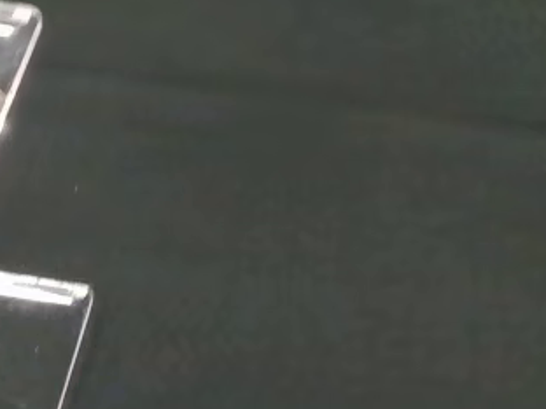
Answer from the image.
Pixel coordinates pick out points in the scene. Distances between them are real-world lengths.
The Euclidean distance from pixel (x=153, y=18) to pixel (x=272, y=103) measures 9 cm.
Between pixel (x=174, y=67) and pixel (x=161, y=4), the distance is 5 cm.
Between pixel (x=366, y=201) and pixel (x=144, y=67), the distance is 15 cm.
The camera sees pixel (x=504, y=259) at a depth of 53 cm.
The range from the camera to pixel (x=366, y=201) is 55 cm.
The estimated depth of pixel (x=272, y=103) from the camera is 59 cm.
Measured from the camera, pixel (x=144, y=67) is 60 cm away.
